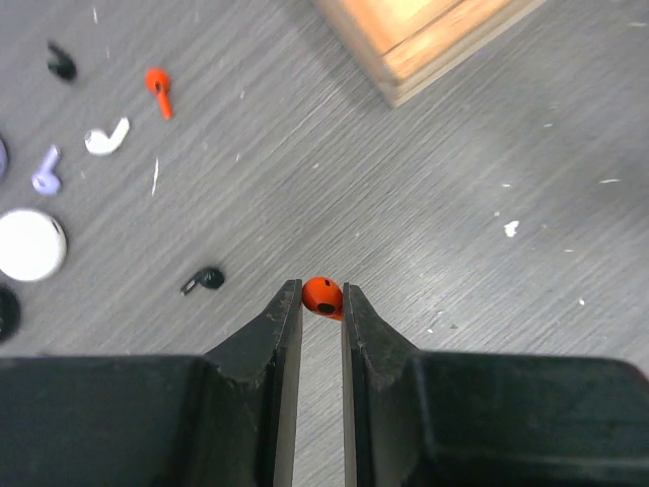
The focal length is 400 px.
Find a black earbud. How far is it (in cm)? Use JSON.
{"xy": [210, 278], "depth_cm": 26.5}
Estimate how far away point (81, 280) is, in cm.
28.5
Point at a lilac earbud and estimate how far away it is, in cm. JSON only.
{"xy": [46, 183], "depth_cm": 27.6}
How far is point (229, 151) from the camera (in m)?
0.269
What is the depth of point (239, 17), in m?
0.266
